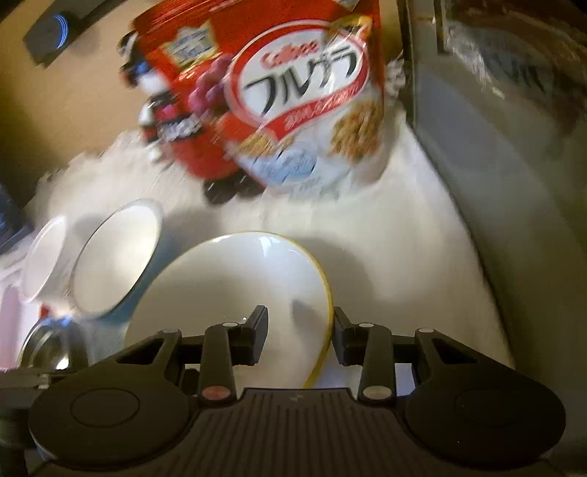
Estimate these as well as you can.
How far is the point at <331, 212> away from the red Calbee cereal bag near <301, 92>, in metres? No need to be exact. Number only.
0.12
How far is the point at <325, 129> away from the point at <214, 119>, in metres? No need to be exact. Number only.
0.10
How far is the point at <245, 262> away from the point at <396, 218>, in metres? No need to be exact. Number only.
0.16
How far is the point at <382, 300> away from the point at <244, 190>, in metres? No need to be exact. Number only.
0.21
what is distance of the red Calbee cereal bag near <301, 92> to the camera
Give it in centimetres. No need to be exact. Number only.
21
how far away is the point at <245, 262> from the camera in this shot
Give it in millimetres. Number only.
166
